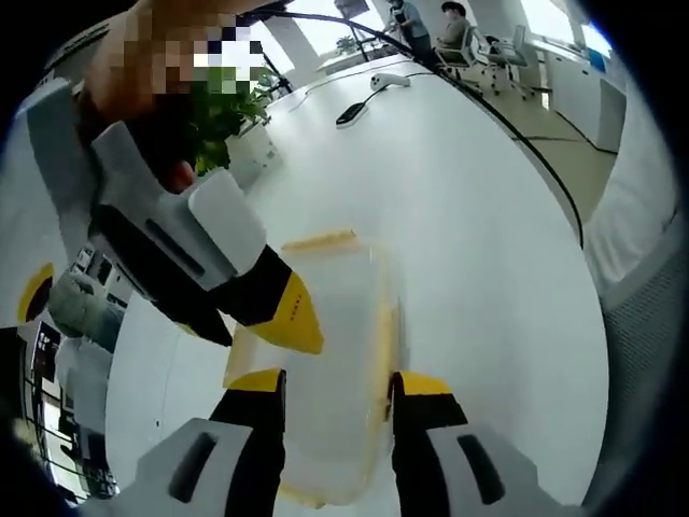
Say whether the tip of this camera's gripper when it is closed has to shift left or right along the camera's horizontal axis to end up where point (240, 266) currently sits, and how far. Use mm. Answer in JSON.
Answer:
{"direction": "left", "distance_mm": 28}

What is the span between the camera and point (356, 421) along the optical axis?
154 millimetres

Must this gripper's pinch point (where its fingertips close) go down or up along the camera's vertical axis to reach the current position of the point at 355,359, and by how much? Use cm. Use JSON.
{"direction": "down", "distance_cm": 2.8}

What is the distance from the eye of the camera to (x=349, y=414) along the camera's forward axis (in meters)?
0.16

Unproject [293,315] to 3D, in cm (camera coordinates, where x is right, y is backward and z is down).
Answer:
(-1.9, -9.2, 2.0)

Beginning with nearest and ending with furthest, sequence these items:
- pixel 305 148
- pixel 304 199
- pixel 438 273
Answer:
1. pixel 438 273
2. pixel 304 199
3. pixel 305 148

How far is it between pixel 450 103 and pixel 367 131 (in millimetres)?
197

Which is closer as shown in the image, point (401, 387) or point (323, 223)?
point (401, 387)

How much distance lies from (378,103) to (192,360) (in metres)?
0.67

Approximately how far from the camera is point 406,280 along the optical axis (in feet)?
0.66

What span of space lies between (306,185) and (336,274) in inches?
7.79

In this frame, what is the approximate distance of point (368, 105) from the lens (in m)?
0.48

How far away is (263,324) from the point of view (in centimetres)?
8.3

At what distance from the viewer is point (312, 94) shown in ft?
2.86

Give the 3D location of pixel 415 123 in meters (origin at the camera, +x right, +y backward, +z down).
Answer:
(0.139, -0.343, -0.265)

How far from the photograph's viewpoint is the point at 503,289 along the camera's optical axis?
155 mm

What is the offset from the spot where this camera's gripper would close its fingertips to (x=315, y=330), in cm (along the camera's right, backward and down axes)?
(-0.9, 1.7, -2.0)

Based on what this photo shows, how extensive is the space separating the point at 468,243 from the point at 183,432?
23.7cm

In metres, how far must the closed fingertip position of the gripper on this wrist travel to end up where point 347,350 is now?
0.07

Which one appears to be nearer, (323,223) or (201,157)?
(323,223)

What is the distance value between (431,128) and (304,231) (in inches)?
10.94

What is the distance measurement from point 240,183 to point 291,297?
1.634 feet

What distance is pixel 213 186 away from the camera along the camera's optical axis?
0.184ft

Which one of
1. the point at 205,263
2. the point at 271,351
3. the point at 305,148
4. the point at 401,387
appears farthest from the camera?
the point at 305,148

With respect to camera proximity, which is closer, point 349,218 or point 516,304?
point 516,304

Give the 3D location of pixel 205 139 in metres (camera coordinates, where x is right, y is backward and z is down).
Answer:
(-0.272, -0.348, -0.258)

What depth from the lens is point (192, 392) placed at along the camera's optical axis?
0.787 ft
